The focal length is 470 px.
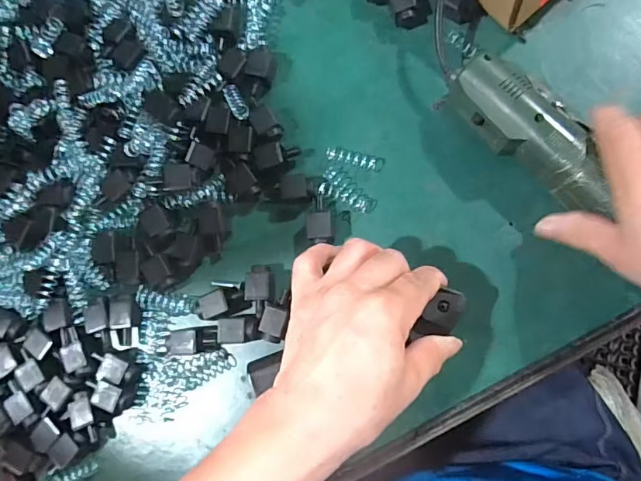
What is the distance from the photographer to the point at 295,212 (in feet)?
1.193

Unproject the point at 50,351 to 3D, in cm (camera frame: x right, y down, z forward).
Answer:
(-20.5, 8.4, 36.7)

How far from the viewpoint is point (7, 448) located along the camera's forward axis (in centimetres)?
36.2

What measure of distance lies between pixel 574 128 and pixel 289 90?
0.698ft

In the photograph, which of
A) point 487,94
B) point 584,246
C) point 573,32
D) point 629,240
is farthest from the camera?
point 573,32

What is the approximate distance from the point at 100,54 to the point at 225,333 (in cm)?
25.7

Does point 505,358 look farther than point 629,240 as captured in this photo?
Yes

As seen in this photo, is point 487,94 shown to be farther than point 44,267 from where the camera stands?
No

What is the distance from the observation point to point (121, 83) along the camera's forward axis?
384 millimetres

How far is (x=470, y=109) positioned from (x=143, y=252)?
0.852ft

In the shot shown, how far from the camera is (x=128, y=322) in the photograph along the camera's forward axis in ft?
1.174

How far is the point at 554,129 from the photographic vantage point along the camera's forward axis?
0.956ft

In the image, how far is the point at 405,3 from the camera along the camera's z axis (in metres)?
0.350

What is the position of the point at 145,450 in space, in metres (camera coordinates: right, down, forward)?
(-0.130, 0.156, 0.355)

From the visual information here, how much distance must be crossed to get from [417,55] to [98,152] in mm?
261

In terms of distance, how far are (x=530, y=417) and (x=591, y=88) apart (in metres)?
0.282

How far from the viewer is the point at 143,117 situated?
37.6 cm

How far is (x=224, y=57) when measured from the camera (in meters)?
0.378

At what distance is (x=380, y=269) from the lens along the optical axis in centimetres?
27.8

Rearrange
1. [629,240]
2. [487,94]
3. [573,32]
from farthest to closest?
[573,32] > [487,94] > [629,240]

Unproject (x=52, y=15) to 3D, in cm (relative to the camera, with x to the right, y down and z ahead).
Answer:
(-22.0, -18.5, 39.6)

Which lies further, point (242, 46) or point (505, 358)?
point (242, 46)

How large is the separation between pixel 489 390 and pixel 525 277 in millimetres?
81
